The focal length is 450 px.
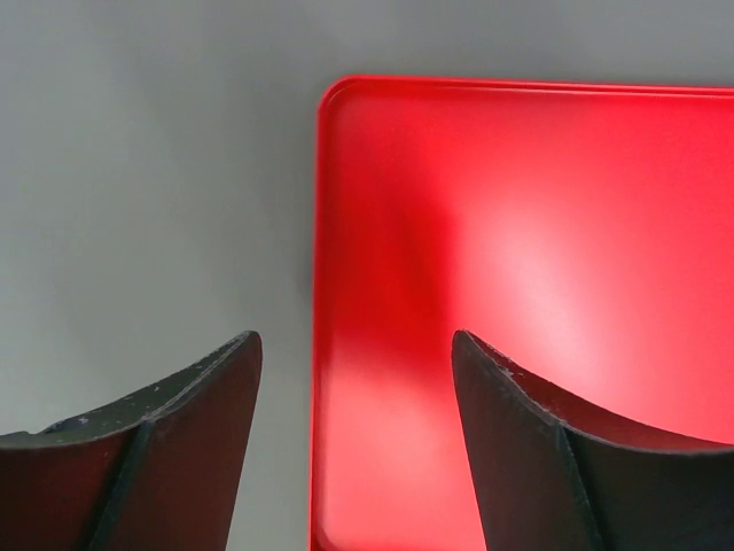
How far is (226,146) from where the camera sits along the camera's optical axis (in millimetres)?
160

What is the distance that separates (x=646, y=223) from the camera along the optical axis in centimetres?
15.5

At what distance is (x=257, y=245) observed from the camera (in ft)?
0.545

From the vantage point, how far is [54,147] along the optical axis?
16.4cm

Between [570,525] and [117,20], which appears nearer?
[570,525]

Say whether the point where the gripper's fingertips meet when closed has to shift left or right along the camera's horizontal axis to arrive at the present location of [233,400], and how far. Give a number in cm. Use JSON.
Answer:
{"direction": "left", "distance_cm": 3.1}

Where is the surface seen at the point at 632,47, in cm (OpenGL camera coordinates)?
(8.7, 7.6, -14.5)

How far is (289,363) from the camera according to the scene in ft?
0.573

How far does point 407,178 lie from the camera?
0.516ft

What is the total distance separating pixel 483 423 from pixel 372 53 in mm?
121

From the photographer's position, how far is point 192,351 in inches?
6.95

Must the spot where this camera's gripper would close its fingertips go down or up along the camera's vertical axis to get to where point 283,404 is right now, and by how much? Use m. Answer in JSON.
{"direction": "down", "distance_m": 0.030}

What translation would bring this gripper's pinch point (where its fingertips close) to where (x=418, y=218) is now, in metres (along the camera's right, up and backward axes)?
(0.022, 0.042, -0.011)

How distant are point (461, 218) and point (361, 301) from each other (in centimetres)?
4.7

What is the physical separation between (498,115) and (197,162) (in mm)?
107

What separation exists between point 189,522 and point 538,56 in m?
0.163

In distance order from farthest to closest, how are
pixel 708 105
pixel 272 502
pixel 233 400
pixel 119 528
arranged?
pixel 272 502, pixel 708 105, pixel 233 400, pixel 119 528

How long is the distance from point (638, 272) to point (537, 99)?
71mm

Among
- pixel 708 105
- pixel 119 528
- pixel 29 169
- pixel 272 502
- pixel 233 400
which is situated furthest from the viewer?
pixel 272 502

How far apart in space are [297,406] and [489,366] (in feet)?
0.310

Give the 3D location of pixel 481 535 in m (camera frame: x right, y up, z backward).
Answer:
(0.047, -0.106, -0.184)

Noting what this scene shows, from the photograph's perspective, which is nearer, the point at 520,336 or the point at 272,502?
the point at 520,336

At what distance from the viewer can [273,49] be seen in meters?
0.152

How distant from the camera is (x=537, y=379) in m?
0.101

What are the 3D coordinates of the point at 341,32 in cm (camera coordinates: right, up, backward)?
(-0.9, 8.3, -15.0)

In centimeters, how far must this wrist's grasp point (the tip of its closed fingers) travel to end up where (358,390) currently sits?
3.4

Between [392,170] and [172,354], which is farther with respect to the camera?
[172,354]
